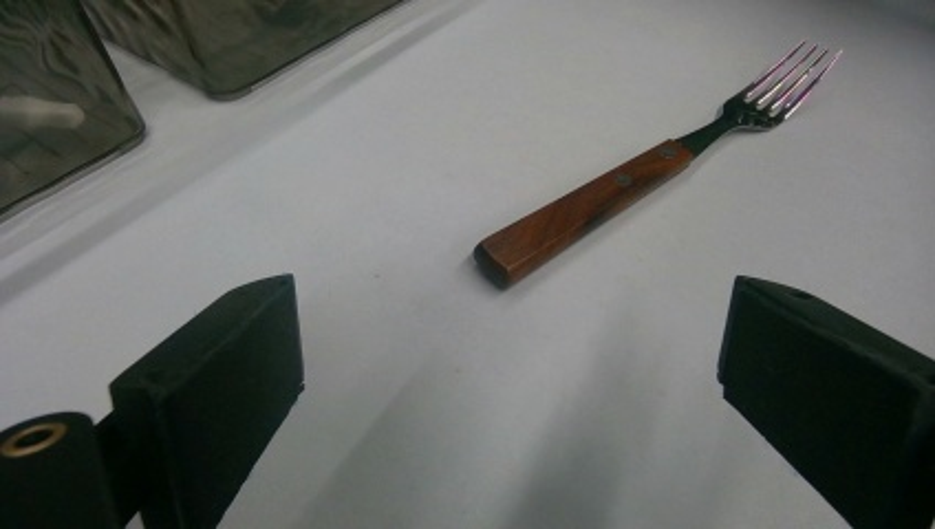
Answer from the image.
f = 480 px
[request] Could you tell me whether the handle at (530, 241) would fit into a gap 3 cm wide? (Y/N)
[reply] Y
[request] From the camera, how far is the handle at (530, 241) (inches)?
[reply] 6.1
